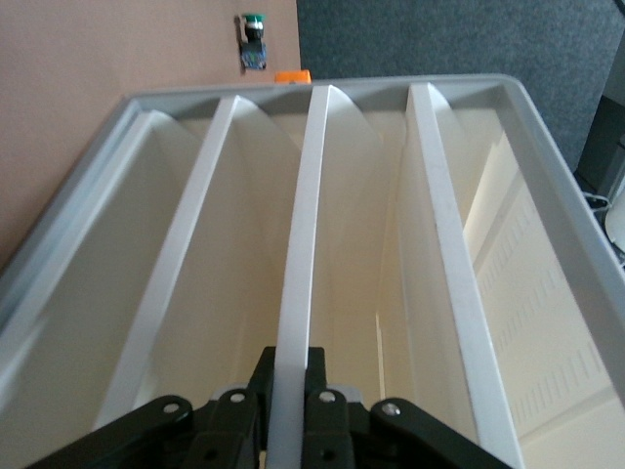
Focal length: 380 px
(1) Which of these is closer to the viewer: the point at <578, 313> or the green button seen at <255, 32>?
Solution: point at <578, 313>
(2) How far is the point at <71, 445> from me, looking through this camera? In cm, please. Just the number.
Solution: 9.4
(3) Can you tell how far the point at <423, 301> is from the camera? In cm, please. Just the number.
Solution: 20.7
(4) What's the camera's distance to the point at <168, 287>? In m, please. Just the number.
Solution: 0.173
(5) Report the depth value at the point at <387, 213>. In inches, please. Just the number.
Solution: 13.9
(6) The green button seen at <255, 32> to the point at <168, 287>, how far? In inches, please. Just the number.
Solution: 21.1
